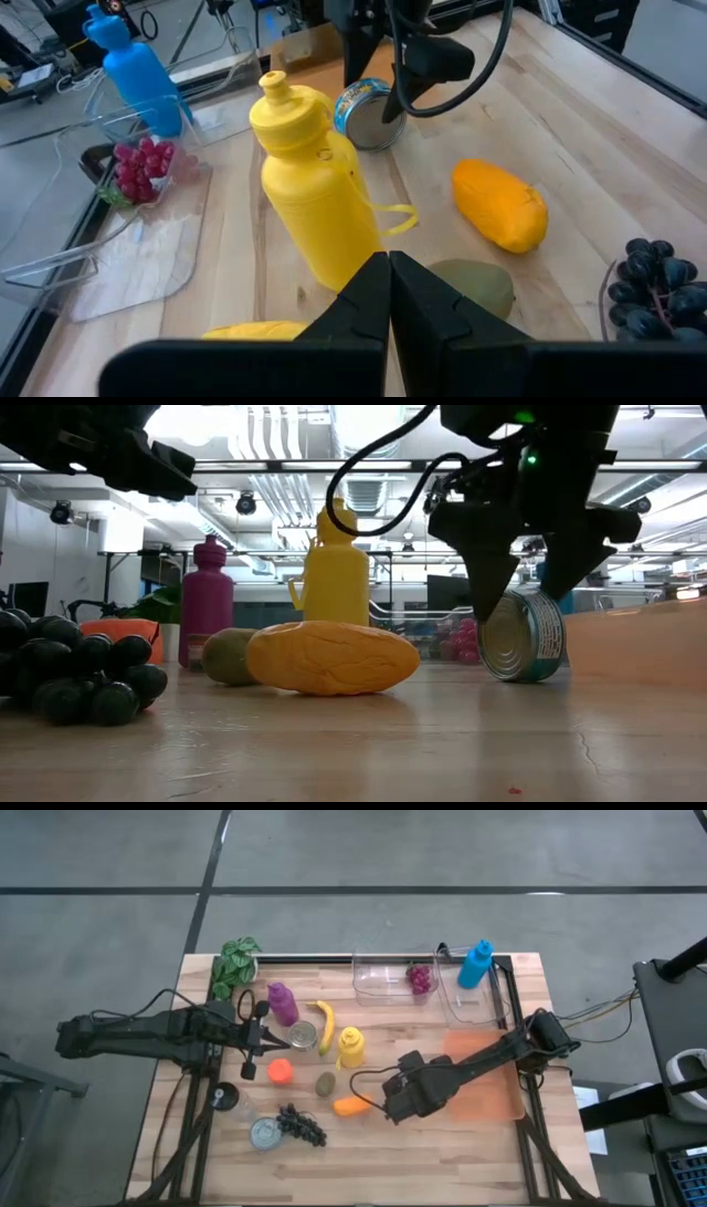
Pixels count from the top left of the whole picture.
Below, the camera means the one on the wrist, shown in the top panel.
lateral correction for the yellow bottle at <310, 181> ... left
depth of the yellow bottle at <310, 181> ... 236 millimetres
